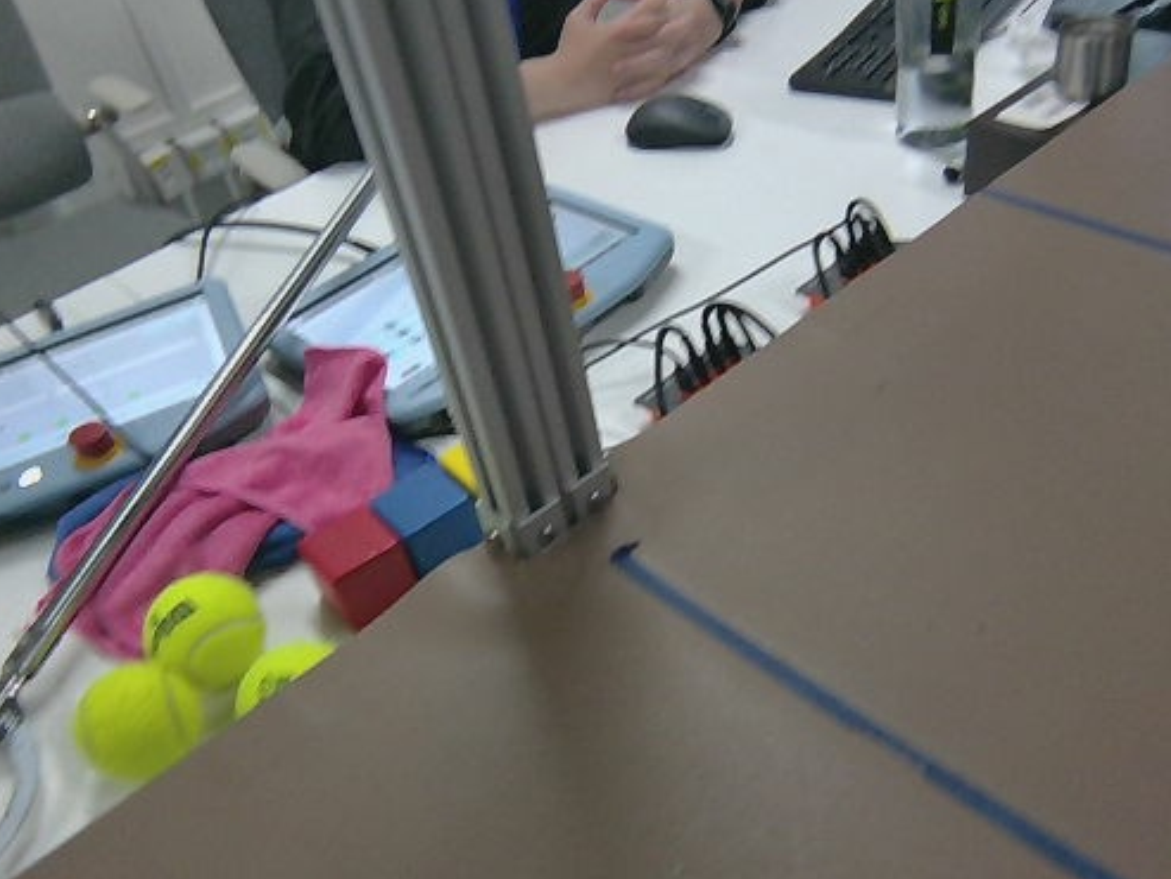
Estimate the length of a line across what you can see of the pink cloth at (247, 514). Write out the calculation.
True span ≈ 24.5 cm
Endpoints: (98, 647), (384, 393)
Span in the image = √((384 − 98)² + (647 − 393)²) = 383 px
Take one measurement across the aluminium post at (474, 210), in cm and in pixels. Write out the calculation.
True span ≈ 6.4 cm
Endpoints: (395, 237), (544, 188)
Span in the image = √((544 − 395)² + (237 − 188)²) = 157 px
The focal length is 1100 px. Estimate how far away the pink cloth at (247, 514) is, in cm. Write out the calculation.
Depth = focal length × true span ÷ span in the image = 1100 × 24.5 ÷ 383 = 70.4 cm
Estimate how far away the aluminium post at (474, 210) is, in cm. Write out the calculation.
Depth = focal length × true span ÷ span in the image = 1100 × 6.4 ÷ 157 = 44.8 cm
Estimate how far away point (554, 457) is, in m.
0.53
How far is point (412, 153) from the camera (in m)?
0.41
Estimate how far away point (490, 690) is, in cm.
48.8
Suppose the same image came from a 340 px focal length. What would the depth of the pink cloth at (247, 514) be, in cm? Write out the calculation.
Depth = focal length × true span ÷ span in the image = 340 × 24.5 ÷ 383 = 21.7 cm
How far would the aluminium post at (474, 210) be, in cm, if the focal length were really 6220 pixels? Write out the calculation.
Depth = focal length × true span ÷ span in the image = 6220 × 6.4 ÷ 157 = 253.6 cm
